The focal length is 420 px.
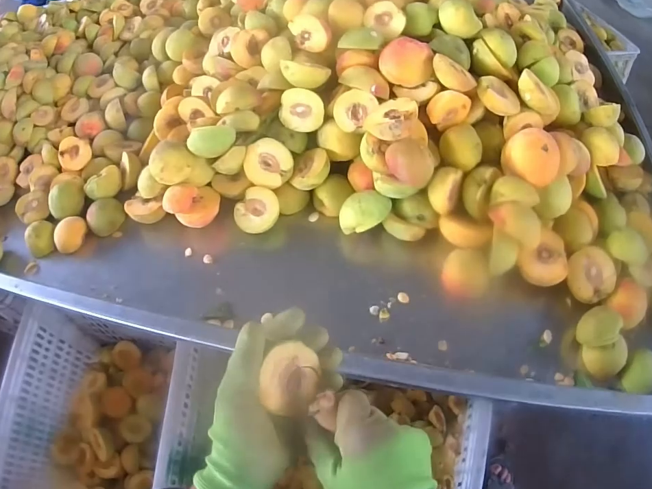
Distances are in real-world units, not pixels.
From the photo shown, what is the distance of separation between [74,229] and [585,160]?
742mm

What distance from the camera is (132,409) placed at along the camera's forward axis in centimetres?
70.5

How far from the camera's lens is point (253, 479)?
0.877 feet

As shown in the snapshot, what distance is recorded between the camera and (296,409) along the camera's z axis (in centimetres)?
30.2

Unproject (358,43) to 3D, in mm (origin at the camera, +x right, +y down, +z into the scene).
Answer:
(48, -253, 488)

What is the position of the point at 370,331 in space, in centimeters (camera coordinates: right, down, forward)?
(5.2, 9.7, 46.8)

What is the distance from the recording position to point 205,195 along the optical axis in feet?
1.767

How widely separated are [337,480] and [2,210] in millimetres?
767

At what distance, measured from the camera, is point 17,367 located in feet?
1.903

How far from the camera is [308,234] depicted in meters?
0.564

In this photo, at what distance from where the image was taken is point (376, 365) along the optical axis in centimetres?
40.1

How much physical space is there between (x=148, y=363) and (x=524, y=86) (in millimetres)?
814

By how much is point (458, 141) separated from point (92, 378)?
0.773 m

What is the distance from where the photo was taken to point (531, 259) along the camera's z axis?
0.468 m

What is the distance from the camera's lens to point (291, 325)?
32.3 cm

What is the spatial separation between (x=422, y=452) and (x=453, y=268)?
0.843 feet

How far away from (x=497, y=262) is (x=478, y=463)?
0.873 feet

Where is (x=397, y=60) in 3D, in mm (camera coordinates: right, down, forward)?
(94, -227, 482)
